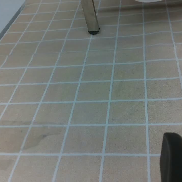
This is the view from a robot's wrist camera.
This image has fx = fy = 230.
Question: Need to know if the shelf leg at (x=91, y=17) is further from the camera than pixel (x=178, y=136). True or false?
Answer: True

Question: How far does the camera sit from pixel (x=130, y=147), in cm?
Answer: 25.5 cm

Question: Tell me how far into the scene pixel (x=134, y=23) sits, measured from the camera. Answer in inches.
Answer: 17.5 in

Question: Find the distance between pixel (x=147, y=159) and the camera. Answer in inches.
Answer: 9.5 in

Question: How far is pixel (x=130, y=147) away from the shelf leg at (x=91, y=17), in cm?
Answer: 26.1 cm

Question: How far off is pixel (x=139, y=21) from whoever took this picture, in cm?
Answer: 44.9 cm

